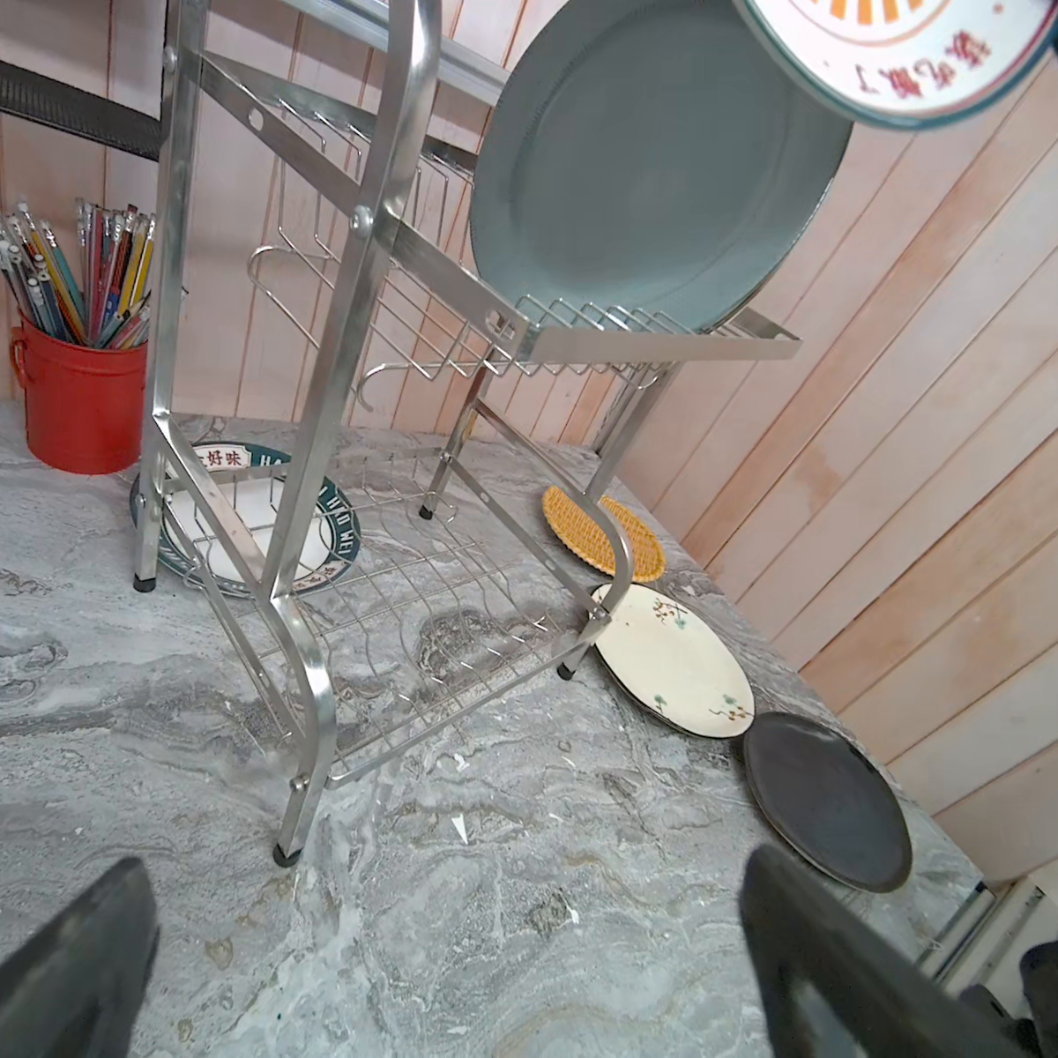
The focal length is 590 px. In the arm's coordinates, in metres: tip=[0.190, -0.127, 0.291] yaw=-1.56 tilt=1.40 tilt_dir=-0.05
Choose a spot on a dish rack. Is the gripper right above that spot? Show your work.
Dish rack: at (378, 655)
Going straight down, the gripper lands: below the picture
Gap right in the picture ≈ 0.045 m
Gap up in the picture ≈ 0.306 m
Picture right, in the arm's axes = (cos(yaw), sin(yaw)) = (cos(-1.56), sin(-1.56)) = (0.011, -1.000)
Picture up, in the arm's axes = (-sin(yaw), cos(yaw)) = (1.000, 0.011)
Move = gap right × picture right + gap up × picture up = 0.045 × (0.011, -1.000) + 0.306 × (1.000, 0.011) = (0.306, -0.042) m
New position = tip + move = (0.190, -0.127) + (0.306, -0.042) = (0.496, -0.169) m
Length of the move = √(0.306² + (-0.042)²) = 0.309 m
Lined up (within 0.02 m)? 0.309 ≥ 0.02, so no
